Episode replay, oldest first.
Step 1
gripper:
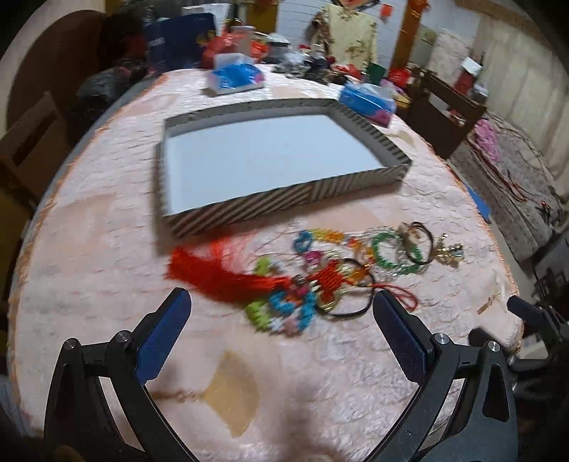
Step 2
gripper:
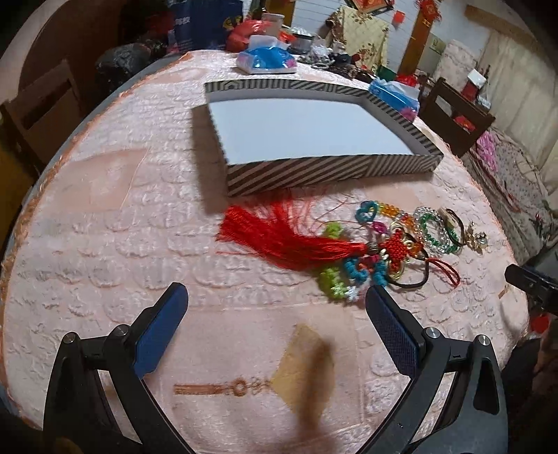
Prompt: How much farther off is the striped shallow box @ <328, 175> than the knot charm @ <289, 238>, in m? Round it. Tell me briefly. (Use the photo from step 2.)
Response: By about 0.03 metres.

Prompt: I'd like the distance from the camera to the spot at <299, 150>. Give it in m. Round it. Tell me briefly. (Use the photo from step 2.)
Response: Depth: 0.24 metres.

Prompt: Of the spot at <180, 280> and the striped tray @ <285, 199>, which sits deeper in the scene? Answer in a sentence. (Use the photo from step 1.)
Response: The striped tray @ <285, 199> is the more distant one.

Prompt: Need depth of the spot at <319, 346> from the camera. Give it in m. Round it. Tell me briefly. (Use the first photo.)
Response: Around 0.16 metres.

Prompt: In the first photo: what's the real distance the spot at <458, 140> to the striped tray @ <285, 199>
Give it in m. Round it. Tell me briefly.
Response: 0.84 metres or so.

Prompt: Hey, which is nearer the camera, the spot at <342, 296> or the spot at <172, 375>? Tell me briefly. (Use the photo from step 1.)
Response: Should be the spot at <172, 375>.

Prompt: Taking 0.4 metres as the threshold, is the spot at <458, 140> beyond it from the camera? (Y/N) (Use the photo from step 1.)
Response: Y

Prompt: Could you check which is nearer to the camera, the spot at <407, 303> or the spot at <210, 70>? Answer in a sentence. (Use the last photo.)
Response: I'd say the spot at <407, 303>.

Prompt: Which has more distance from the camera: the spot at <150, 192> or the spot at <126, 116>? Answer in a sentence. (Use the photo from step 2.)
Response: The spot at <126, 116> is more distant.

